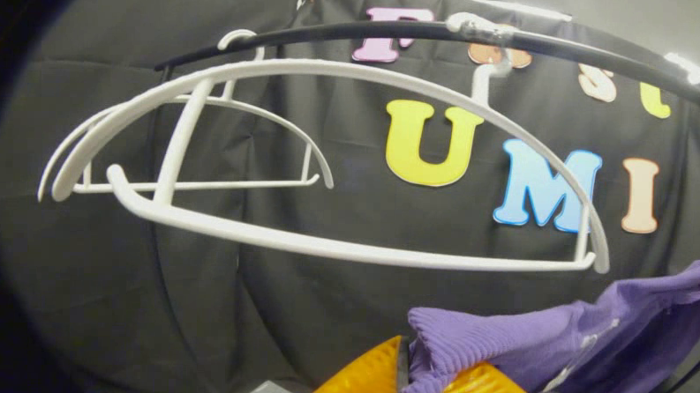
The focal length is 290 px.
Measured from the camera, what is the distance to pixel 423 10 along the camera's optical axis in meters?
0.899

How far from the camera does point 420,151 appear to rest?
0.909 metres

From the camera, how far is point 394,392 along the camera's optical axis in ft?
0.258

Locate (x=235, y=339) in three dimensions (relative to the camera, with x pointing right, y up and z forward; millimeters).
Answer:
(-497, -639, 931)

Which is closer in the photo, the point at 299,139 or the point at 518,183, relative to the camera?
the point at 518,183

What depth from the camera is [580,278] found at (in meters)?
0.651

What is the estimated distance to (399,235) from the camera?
88.7 cm

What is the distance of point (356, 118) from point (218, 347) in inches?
44.36

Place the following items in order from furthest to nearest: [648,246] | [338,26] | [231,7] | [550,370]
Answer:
[231,7], [648,246], [338,26], [550,370]

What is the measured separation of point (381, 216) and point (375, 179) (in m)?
0.141

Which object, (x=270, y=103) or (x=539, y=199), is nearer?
(x=539, y=199)

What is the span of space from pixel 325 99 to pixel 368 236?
591 millimetres

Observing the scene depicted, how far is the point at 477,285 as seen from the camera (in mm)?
772

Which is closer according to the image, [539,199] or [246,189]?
[539,199]

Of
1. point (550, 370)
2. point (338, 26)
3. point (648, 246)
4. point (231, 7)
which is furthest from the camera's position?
point (231, 7)

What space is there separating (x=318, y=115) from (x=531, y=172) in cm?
77.7

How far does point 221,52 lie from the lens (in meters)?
0.267

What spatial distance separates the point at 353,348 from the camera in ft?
2.914

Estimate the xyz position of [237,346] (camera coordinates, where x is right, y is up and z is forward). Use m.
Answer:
(-0.500, -0.680, 0.931)

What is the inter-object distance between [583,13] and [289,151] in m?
3.276

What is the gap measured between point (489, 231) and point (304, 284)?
665mm

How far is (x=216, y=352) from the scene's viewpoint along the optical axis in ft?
2.783

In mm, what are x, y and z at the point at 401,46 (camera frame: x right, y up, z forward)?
(168, 661, 933)
